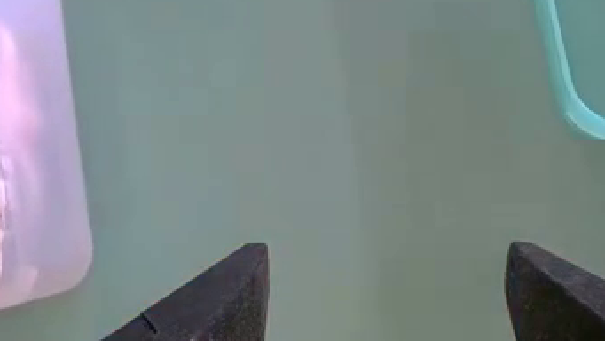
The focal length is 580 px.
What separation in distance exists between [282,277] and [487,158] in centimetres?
10.5

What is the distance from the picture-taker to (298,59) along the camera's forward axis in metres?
0.274

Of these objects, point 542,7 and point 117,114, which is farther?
point 117,114

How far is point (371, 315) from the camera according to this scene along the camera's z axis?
0.249m

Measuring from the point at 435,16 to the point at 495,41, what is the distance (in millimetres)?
29

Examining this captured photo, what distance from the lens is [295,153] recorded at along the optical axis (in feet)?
0.882

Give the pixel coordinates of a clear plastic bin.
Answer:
[15,126]

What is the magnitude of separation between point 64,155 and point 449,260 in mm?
193

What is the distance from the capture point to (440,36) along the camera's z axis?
0.256 metres

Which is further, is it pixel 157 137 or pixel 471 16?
pixel 157 137

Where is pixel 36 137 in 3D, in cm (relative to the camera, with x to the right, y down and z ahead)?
(-12.0, -1.5, 27.2)

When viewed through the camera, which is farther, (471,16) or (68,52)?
(68,52)

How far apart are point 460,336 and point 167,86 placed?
18.2cm

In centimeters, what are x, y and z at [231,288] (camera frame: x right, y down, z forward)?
(-1.0, 1.7, 8.5)

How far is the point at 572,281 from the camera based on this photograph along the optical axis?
0.086 metres

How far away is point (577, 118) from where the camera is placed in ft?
0.765

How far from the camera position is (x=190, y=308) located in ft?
0.259

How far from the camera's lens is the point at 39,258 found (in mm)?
257
